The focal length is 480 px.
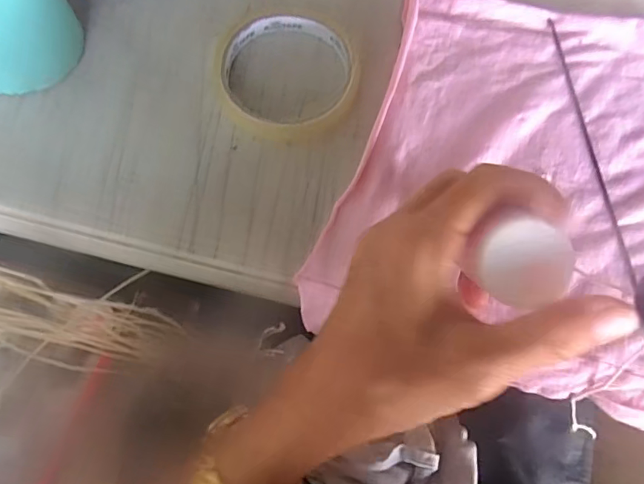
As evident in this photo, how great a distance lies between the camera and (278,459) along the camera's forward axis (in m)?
0.179

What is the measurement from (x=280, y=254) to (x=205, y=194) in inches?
2.15

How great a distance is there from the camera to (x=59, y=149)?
0.895ft

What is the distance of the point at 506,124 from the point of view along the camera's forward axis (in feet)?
0.933

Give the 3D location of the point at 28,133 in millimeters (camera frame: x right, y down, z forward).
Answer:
(-170, -63, 275)

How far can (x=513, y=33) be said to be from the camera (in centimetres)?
30.7

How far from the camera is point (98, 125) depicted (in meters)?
0.275

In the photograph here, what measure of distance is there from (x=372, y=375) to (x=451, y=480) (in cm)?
24.7

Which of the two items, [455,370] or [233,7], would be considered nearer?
[455,370]

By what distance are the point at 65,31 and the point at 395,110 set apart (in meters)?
0.200

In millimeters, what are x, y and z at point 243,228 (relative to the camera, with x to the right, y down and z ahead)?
(-44, -7, 264)

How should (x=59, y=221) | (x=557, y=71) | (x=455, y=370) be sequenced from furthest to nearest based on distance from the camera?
(x=557, y=71), (x=59, y=221), (x=455, y=370)

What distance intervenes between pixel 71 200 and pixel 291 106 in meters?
0.138

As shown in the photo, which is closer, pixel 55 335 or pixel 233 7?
pixel 55 335

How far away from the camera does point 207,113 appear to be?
283mm

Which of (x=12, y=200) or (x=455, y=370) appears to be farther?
(x=12, y=200)

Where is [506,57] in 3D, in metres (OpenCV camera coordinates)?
(0.118, -0.118, 0.302)

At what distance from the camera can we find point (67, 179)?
27.0cm

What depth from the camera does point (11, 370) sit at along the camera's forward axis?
389mm

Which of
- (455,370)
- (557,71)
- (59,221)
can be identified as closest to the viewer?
(455,370)

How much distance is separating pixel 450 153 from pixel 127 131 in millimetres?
190

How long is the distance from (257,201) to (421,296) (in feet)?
0.427

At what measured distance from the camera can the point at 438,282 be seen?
170 mm
